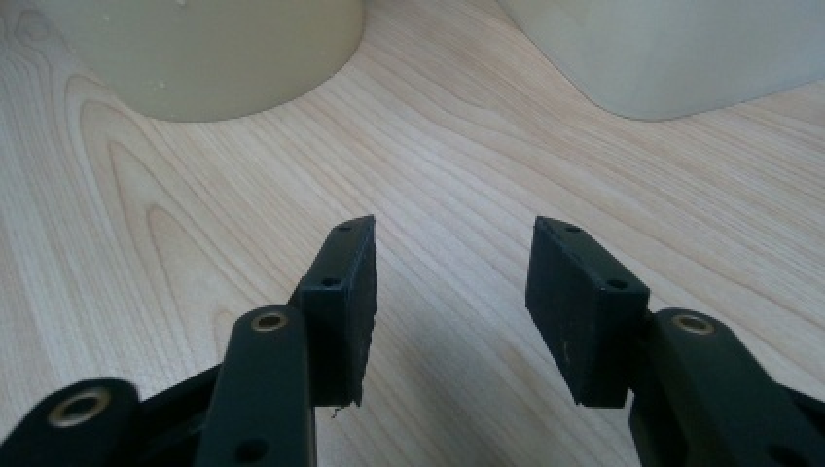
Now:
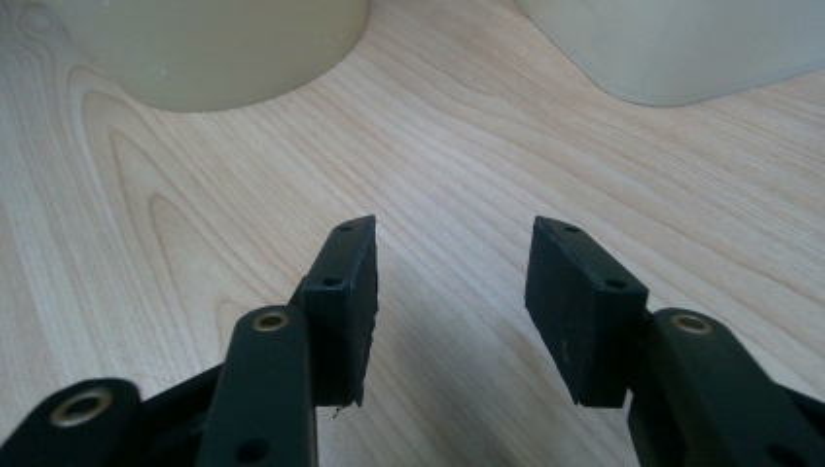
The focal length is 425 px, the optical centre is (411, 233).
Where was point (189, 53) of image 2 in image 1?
[187, 66]
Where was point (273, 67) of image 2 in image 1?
[270, 79]
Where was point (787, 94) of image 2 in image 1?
[770, 109]
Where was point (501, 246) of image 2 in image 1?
[493, 258]
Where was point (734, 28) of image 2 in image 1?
[718, 46]
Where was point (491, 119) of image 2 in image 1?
[484, 132]
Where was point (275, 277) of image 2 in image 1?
[271, 288]
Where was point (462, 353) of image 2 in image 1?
[454, 364]
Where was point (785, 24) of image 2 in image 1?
[767, 43]
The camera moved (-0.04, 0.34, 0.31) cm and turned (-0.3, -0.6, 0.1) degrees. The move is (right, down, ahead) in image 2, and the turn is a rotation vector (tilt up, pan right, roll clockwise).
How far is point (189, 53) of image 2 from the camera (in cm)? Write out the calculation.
Same point in image 1: (187, 66)
Lens distortion: small
Without the rotation = (187, 66) rotated by (0.3, 0.6, -0.1) degrees = (192, 65)
Shift in y = 65 - 53 = 12 px
Pixels from centre = 65 - 233 = -168 px
Depth = (focal length * move down - pixels from centre * move ahead) / shift = (425 * 0.34 - (-168) * 0.31) / 12 = (144.5 - (-52.08)) / 12 = 196.58 / 12 = 16.4 cm
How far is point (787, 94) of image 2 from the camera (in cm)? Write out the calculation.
Same point in image 1: (770, 109)
Lens distortion: small
Without the rotation = (770, 109) rotated by (0.3, 0.6, -0.1) degrees = (778, 105)
Shift in y = 105 - 94 = 11 px
Pixels from centre = 105 - 233 = -128 px
Depth = (focal length * move down - pixels from centre * move ahead) / shift = (425 * 0.34 - (-128) * 0.31) / 11 = (144.5 - (-39.68)) / 11 = 184.18 / 11 = 16.7 cm
